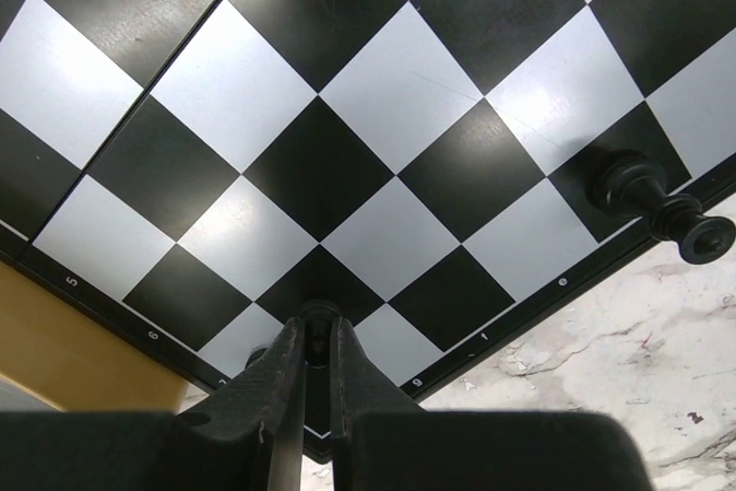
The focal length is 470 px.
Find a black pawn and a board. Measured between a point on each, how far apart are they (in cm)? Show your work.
Black pawn: at (629, 196), depth ≈ 13.0 cm
Board: at (224, 161), depth ≈ 13.4 cm
Gap across the image ≈ 11.4 cm
Depth gap = 13.4 − 13.0 = 0.4 cm
Straight-line distance = √(gap across the image² + depth gap²) = √(11.4² + 0.4²) = 11.4 cm
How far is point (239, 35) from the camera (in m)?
0.12
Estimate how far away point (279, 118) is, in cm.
12.8
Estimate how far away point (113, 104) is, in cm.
12.5
